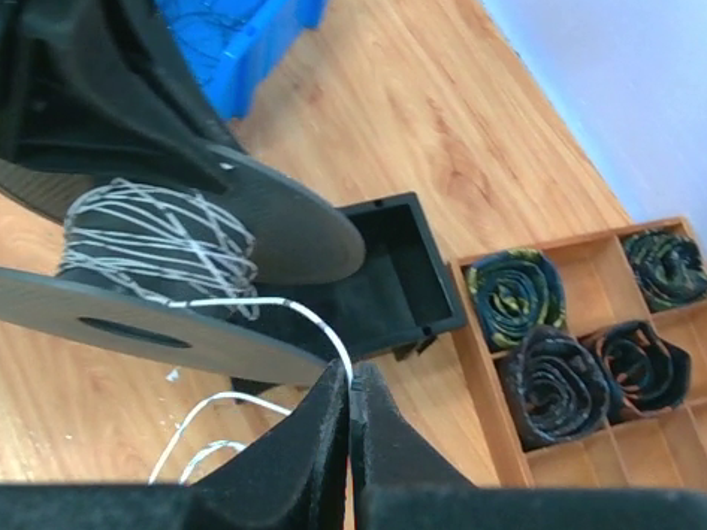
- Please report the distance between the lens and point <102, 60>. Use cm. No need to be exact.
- Looks like 18 cm.
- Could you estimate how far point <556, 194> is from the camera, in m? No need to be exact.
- I'd say 0.66 m.
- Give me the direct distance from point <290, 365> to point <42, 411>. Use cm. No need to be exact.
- That's roughly 29 cm.
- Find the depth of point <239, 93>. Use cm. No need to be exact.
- The camera is 58 cm from point <239, 93>.
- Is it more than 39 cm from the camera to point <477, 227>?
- yes
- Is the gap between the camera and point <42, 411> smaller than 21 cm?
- no
